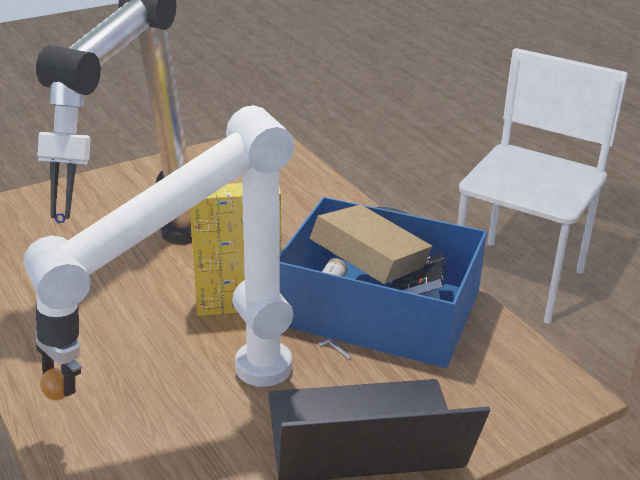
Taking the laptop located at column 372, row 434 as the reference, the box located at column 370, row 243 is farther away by 0.39 metres.
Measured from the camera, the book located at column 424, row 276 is 2.05 metres away.
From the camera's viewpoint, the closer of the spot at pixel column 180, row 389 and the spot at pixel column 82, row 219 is the spot at pixel column 180, row 389.
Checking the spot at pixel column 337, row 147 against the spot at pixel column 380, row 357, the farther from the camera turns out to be the spot at pixel column 337, row 147.
